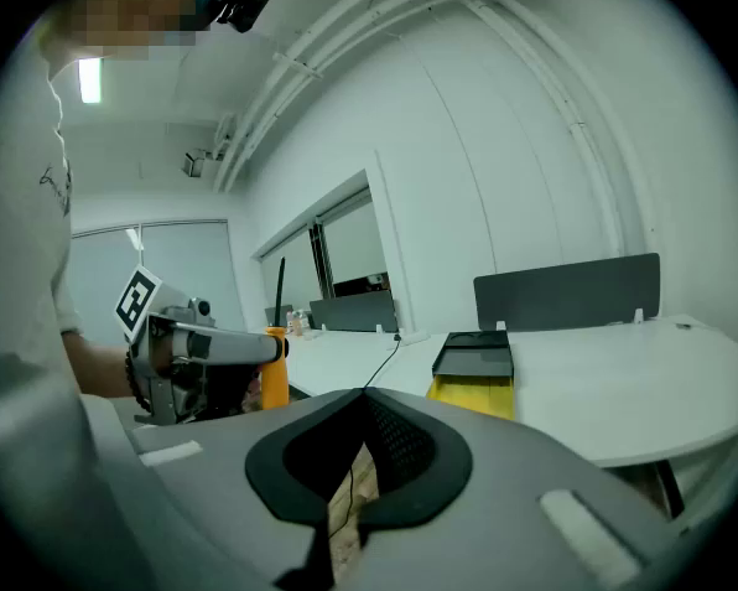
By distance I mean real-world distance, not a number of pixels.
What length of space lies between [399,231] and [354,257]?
536mm

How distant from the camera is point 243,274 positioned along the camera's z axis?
7.447ft

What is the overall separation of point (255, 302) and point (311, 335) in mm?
1602

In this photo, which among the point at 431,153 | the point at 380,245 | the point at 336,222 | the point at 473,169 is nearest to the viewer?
the point at 473,169

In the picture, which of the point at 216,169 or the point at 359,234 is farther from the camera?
the point at 216,169

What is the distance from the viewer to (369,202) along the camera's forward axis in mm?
1297

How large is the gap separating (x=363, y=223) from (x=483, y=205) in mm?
853

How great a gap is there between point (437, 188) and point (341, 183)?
26.91 inches

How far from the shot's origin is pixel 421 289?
0.996 metres

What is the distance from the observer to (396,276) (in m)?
1.047

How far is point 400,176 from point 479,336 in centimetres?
90.8

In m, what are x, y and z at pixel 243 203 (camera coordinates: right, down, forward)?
(-1.857, -1.372, 2.295)

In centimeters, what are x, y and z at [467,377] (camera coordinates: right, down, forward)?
(28.1, 23.1, 47.3)

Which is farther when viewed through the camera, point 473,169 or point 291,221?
point 291,221

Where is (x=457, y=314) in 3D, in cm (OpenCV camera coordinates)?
(45.1, 9.4, 90.1)

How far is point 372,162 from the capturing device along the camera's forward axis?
100.5cm

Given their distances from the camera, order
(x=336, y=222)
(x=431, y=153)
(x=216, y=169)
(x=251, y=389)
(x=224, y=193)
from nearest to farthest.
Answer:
(x=251, y=389) → (x=431, y=153) → (x=336, y=222) → (x=216, y=169) → (x=224, y=193)

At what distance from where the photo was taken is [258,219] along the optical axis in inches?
81.75

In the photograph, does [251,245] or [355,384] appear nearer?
[355,384]

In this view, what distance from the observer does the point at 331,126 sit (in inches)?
45.51

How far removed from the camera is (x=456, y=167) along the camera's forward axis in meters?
0.766

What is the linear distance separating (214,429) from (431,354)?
72.9 centimetres

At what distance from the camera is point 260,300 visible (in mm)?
2405
